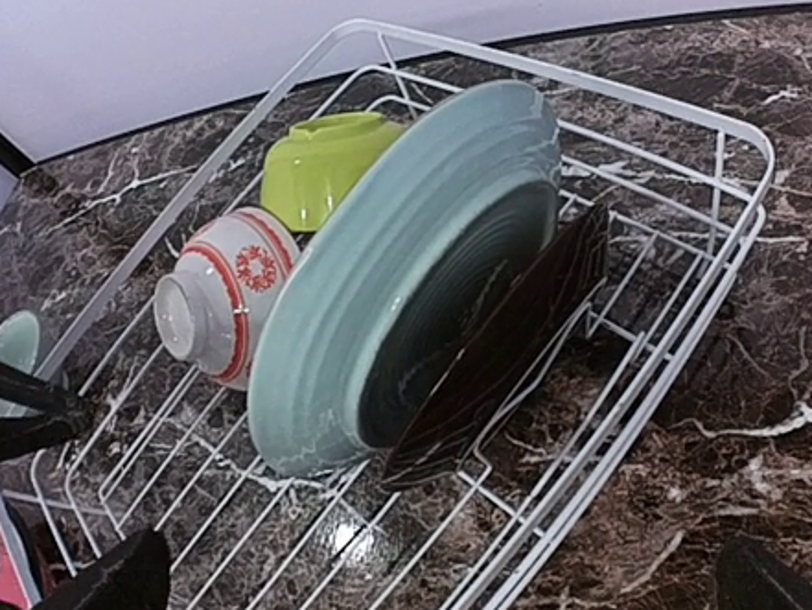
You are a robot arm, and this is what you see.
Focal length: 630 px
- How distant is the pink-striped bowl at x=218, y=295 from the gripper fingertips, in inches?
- 10.3 in
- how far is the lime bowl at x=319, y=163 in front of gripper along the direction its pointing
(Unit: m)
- 0.275 m
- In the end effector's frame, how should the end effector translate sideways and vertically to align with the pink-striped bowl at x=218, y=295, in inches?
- Left: 4.7 in / down: 2.7 in
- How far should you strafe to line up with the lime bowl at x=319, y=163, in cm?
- Left: 6.9 cm
